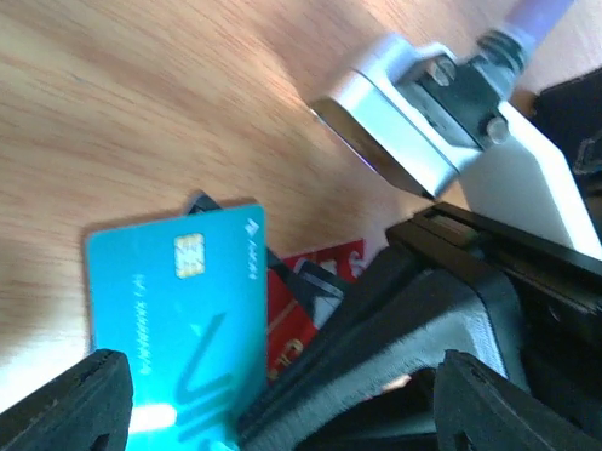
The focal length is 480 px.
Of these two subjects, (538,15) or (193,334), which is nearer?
(538,15)

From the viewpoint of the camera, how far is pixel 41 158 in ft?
0.317

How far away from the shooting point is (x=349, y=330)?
0.146 m

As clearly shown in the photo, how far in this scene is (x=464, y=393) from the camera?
8.7cm

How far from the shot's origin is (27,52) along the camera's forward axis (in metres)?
0.091

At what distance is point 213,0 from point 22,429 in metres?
0.105

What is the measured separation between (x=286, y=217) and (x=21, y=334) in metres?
0.083

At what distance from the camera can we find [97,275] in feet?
0.358

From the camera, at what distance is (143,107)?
11.2cm

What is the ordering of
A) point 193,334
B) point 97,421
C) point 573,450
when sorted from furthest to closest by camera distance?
point 193,334 > point 97,421 > point 573,450

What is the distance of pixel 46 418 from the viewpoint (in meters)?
0.067

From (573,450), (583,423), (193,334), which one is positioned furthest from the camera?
(193,334)

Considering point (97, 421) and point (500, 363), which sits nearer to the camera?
point (97, 421)

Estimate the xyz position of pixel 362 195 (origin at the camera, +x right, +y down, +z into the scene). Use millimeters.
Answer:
(24, -12, 185)

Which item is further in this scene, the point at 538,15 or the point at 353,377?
the point at 353,377

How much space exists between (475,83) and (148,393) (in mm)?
110

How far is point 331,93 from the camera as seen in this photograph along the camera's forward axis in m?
0.118

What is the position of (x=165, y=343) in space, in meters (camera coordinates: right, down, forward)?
(-0.036, 0.031, 0.125)

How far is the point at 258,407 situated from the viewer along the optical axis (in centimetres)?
14.5

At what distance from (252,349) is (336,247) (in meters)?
0.051

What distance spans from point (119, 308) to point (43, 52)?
0.060 metres

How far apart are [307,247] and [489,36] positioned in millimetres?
88

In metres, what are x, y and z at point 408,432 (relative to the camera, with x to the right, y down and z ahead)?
(0.033, 0.064, 0.149)
